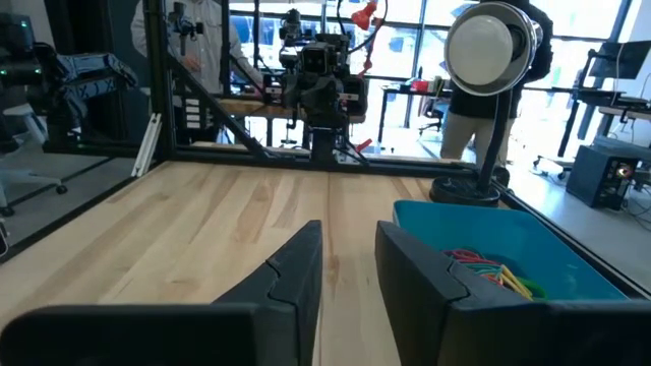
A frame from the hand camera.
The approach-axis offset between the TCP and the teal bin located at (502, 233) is 309mm.
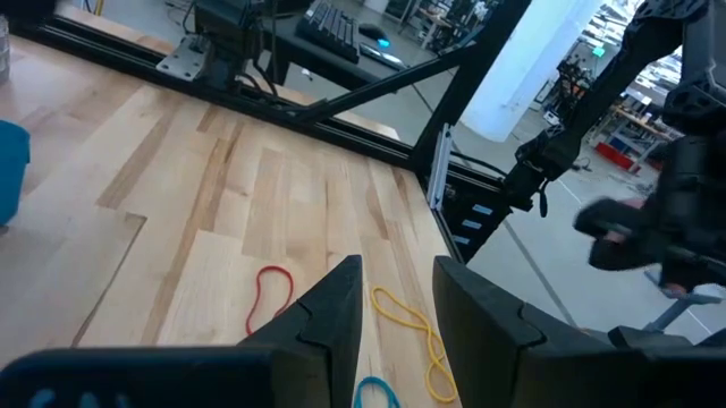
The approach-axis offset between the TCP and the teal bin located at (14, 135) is 161mm.
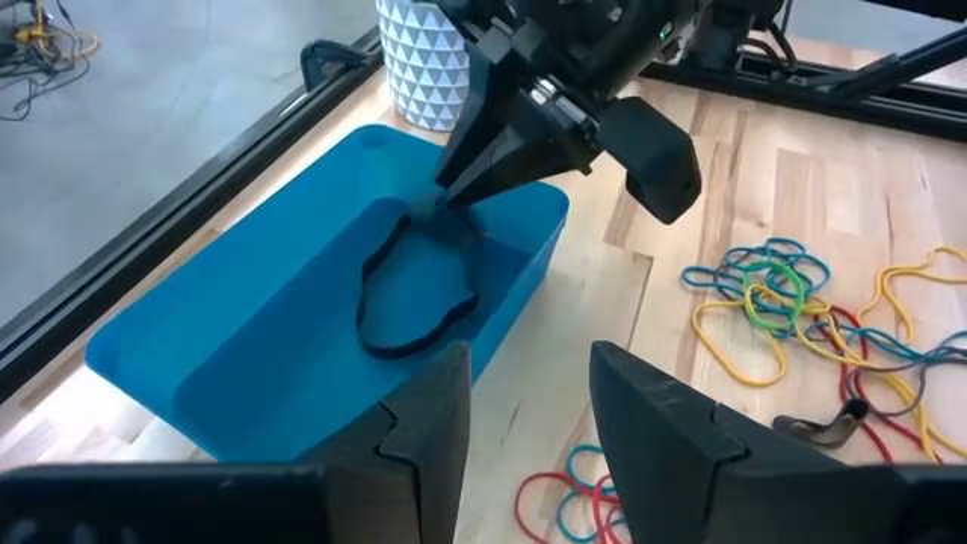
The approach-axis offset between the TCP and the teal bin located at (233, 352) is 200mm.
